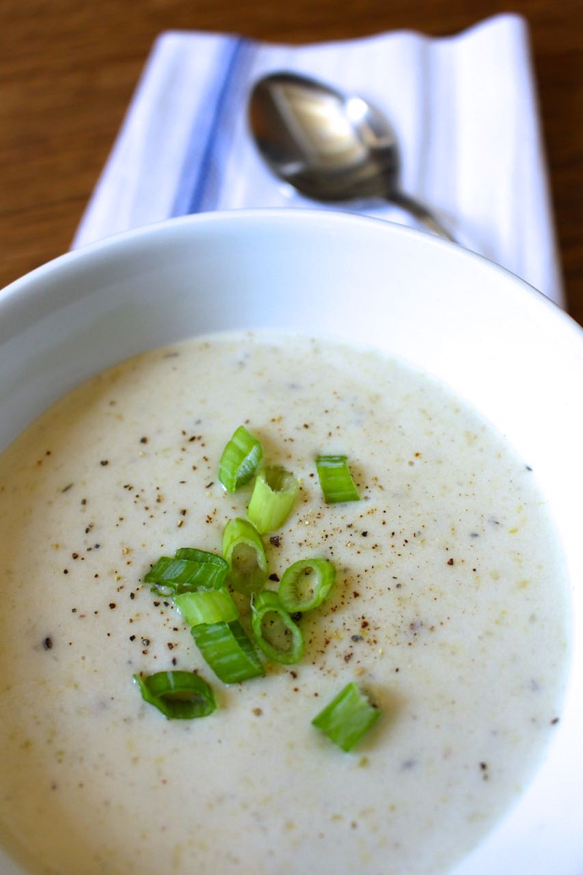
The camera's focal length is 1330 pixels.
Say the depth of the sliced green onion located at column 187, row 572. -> 32.7 cm
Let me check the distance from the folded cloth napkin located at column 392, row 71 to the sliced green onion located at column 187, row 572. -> 21.1 cm
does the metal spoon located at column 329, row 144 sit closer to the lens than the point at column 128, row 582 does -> No
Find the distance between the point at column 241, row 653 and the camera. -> 31.6 cm
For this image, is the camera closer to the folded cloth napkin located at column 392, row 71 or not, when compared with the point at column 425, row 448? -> No
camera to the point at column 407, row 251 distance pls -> 35.0 cm
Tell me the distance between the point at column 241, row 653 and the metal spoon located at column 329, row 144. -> 19.1 cm
